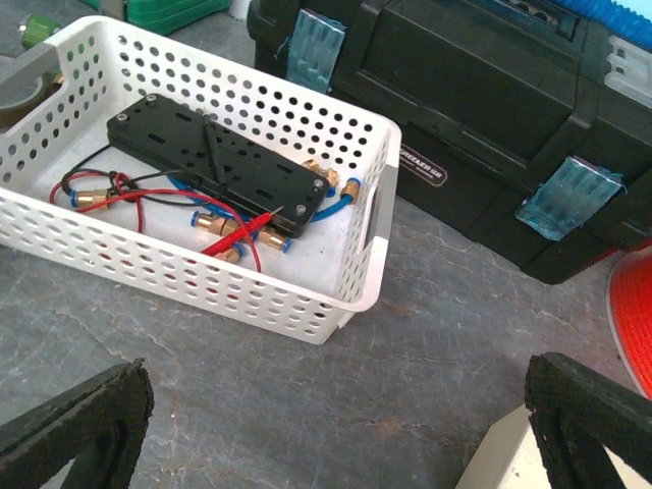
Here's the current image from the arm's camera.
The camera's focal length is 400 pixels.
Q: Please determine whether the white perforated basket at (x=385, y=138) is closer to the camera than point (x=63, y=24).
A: yes
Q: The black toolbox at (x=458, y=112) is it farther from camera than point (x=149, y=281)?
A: yes
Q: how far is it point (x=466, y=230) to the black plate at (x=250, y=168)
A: roughly 23 centimeters
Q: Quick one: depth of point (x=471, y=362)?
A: roughly 34 centimeters
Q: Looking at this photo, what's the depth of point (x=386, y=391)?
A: roughly 31 centimeters
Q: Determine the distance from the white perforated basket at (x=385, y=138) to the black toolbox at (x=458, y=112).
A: roughly 7 centimeters
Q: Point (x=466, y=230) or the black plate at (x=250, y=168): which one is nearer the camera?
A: the black plate at (x=250, y=168)
